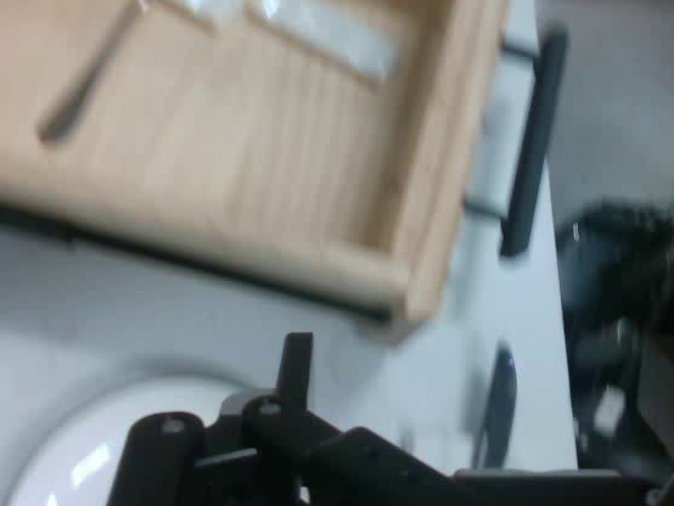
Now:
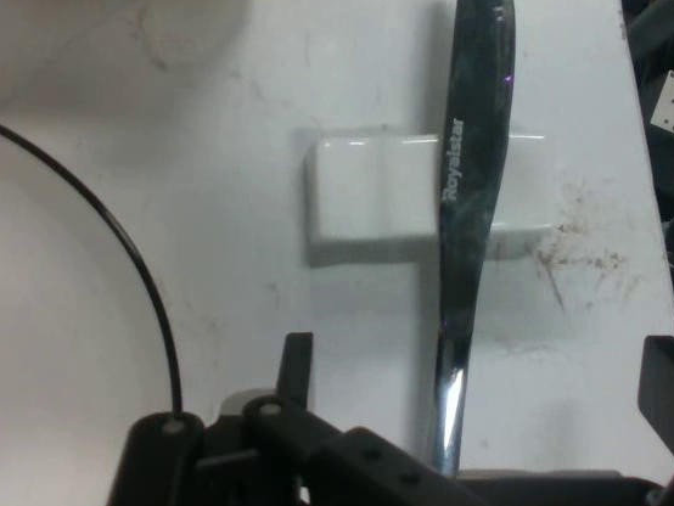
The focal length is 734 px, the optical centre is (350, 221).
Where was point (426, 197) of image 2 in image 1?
[466, 472]
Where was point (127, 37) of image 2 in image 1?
[323, 361]
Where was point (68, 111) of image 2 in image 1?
hidden
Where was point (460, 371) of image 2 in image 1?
out of view
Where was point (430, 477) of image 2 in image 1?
on the gripper
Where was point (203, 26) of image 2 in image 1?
[361, 361]
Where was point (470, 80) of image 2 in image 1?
[493, 416]
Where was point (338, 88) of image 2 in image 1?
[424, 403]
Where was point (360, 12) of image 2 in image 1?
[439, 365]
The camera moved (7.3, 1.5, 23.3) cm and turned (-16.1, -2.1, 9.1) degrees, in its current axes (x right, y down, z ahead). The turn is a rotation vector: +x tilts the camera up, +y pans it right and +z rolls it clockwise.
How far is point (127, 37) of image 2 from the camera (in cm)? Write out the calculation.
Match in image 1: (323, 361)
Lens distortion: small
Without the rotation = (323, 361) rotated by (16.1, 2.1, -9.1) degrees = (356, 154)
Disparity in x = 356 − 127 = 229 px
Pixels from centre = 356 − 350 = 6 px
Depth = (focal length × move right − pixels from centre × move ahead) ÷ disparity = (734 × 7.3 − 6 × 23.3) ÷ 229 = (5358.2 − 139.8) ÷ 229 = 5218.4 ÷ 229 = 22.8 cm
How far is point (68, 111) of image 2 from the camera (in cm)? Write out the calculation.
Match in image 1: hidden, so can't triangulate
Depth ≈ 22.7 cm
